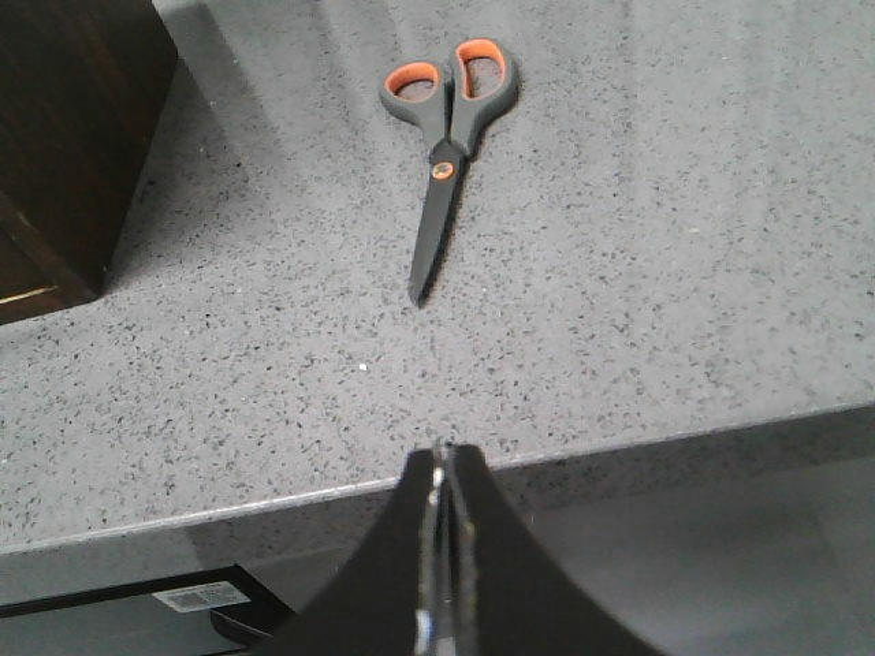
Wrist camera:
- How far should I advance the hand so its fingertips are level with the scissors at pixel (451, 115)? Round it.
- Roughly 28 cm.
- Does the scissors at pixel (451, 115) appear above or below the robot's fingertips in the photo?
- Above.
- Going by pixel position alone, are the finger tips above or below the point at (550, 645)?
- Above.
